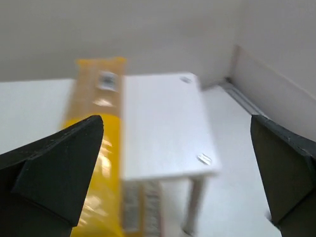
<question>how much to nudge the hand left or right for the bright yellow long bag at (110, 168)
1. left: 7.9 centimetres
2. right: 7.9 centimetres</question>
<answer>1</answer>
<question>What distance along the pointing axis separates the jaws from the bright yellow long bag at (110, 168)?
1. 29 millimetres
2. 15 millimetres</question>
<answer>1</answer>
